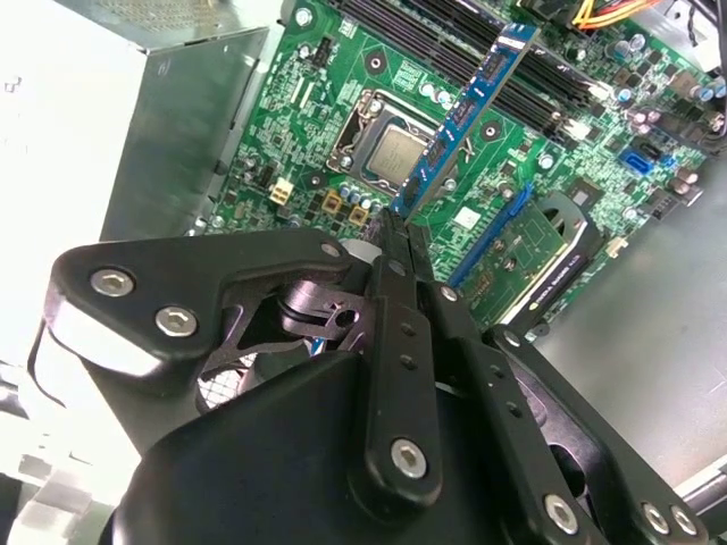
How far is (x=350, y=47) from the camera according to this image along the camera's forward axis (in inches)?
9.36

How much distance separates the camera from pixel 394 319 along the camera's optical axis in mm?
97

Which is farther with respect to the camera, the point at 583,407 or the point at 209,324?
the point at 583,407

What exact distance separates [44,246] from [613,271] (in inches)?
12.03

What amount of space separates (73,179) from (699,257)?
289 mm

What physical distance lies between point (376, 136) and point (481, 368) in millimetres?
187

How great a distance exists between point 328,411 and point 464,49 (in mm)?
218

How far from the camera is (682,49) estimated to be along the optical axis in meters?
0.232

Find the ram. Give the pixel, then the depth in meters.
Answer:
(465, 107), 0.179 meters

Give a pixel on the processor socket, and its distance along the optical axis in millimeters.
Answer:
(393,151), 260 millimeters

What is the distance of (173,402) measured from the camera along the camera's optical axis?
73 mm

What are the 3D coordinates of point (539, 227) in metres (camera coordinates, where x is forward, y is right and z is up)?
(0.238, 0.094, 0.022)

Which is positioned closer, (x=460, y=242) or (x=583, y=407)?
(x=583, y=407)

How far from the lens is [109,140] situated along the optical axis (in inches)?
4.85

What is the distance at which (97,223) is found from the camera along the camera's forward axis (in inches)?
5.35

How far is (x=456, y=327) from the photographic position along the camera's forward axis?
117mm

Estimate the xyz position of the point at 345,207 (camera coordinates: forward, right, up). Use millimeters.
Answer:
(284, -10, 39)

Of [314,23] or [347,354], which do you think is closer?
[347,354]

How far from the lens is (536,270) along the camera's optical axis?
0.224 m
